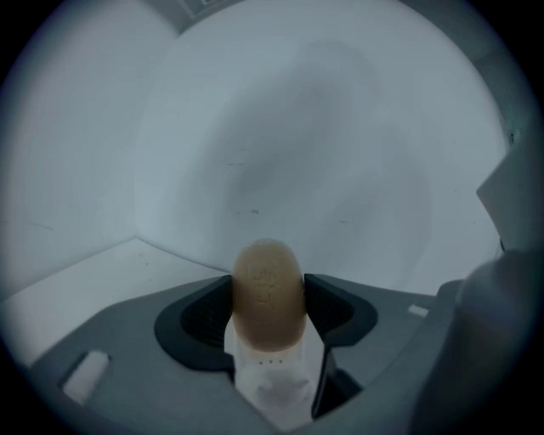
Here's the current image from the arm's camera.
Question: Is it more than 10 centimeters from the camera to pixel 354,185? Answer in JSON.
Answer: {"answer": true}

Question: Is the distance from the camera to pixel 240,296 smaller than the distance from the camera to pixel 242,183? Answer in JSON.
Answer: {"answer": true}

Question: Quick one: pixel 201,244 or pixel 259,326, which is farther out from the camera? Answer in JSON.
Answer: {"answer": "pixel 201,244"}

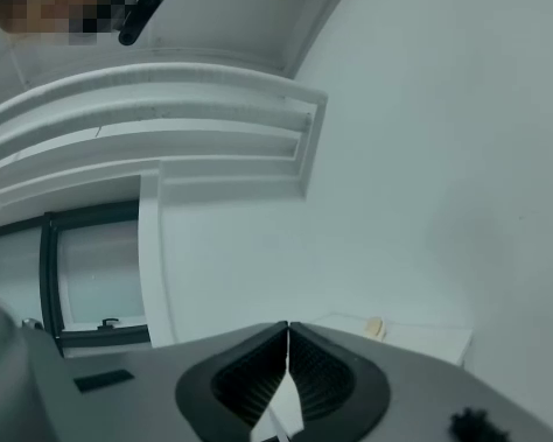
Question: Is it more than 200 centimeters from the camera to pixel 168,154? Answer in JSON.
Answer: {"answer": false}

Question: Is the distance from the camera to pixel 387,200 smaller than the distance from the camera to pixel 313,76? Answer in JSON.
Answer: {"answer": true}

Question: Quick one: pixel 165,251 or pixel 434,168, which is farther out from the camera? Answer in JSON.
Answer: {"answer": "pixel 165,251"}

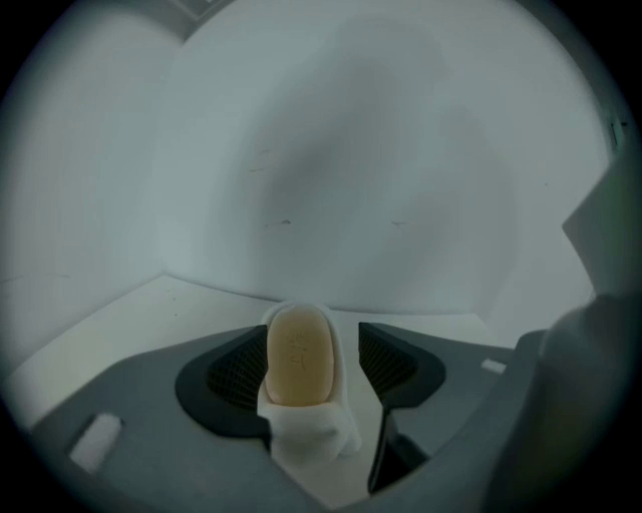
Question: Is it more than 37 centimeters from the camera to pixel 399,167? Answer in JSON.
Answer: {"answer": false}

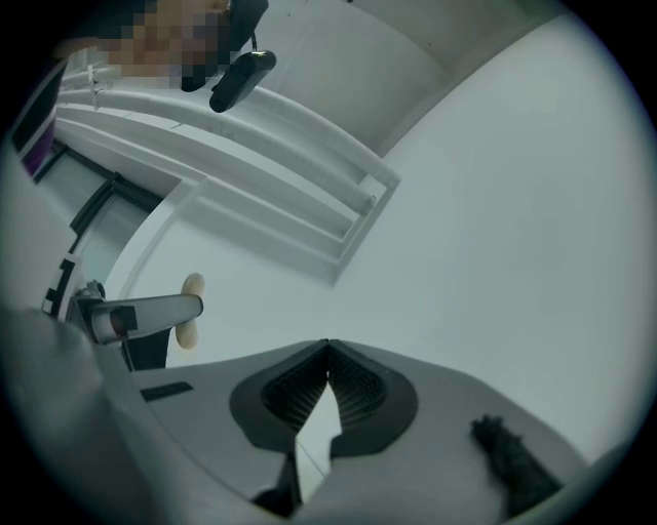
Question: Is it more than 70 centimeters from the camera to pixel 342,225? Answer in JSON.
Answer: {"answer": true}

